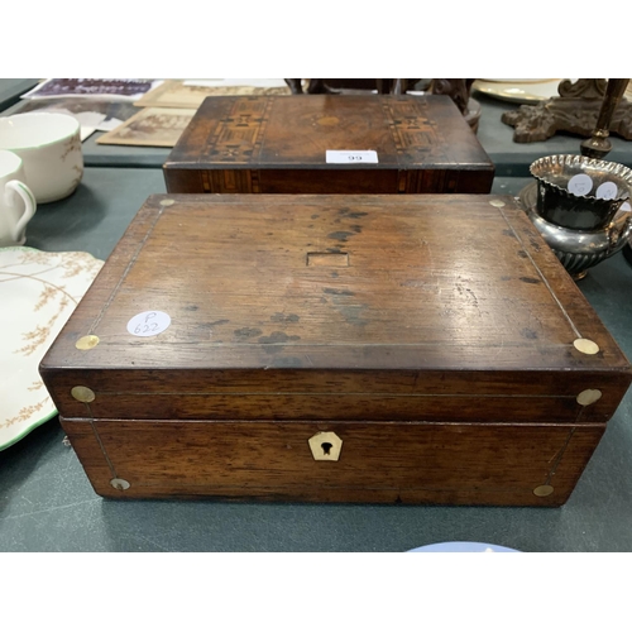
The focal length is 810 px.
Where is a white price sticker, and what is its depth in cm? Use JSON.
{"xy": [350, 157], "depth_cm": 76.3}
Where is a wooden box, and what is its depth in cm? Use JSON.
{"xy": [317, 130], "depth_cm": 81.7}
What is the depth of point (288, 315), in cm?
57.2
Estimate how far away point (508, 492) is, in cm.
59.8
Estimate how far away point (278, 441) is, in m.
0.57
